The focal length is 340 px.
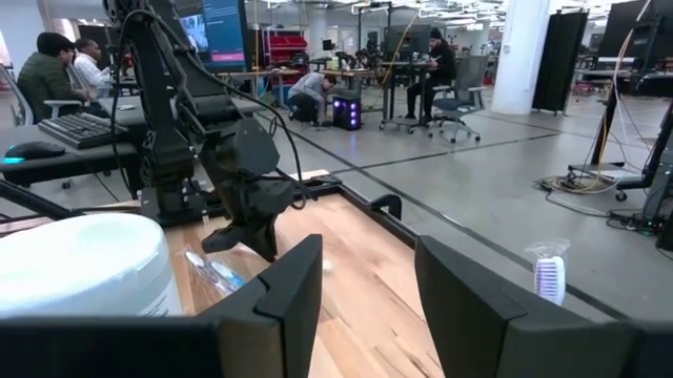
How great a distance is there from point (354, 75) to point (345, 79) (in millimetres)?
260

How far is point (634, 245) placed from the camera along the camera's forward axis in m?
2.23

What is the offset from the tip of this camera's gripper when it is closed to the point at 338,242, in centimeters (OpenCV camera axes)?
(-0.7, 7.6, 51.5)

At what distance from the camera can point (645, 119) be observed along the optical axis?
3902 mm

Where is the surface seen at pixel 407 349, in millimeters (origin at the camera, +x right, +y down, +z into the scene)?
(83, 187, 399)

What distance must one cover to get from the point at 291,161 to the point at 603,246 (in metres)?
2.81

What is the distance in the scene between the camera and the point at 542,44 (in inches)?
215.67

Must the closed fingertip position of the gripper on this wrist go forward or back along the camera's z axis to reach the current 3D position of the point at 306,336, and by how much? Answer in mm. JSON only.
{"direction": "back", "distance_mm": 29}

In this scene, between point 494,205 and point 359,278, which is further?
point 494,205

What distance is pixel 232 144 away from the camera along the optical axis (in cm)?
43.6

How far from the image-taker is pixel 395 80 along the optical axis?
5156 mm

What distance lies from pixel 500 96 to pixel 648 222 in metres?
4.00

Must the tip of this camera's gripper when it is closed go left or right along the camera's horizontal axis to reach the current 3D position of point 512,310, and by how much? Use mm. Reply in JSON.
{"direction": "right", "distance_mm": 21}

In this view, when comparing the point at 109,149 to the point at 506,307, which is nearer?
the point at 506,307

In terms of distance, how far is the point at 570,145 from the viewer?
438.6 cm

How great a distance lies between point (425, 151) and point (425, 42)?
1.60 m

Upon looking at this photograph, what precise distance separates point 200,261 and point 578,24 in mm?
6659

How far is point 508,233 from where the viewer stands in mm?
2386

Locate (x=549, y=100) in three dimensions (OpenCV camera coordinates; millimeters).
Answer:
(3627, -1533, 5769)

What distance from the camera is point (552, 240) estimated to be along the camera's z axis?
227.9 cm

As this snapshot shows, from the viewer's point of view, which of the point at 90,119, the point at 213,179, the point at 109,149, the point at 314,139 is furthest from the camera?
the point at 314,139

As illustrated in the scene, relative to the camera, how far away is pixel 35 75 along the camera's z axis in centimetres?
249.2

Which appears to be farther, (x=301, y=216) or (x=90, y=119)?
(x=90, y=119)

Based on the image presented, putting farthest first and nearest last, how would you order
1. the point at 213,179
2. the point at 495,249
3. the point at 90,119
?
the point at 495,249 → the point at 90,119 → the point at 213,179

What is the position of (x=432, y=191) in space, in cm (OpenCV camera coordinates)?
(85.9, 1.3, 304.8)

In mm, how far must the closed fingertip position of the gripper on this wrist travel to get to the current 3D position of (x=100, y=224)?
218

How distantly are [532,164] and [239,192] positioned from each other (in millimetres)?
3974
